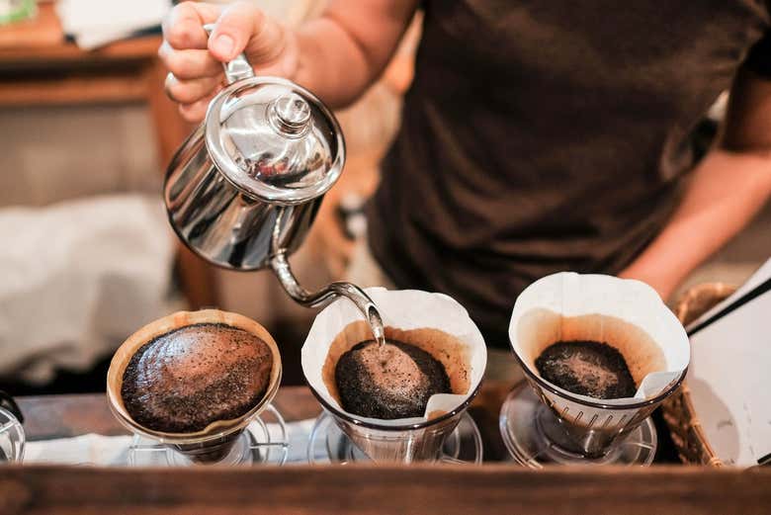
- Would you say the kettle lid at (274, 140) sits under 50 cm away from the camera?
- no
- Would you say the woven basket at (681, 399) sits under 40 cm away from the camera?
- no
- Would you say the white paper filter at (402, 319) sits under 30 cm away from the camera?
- no
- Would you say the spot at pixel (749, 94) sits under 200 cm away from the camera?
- yes
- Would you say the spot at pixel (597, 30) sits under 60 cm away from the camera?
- no
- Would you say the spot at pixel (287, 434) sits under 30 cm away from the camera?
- no
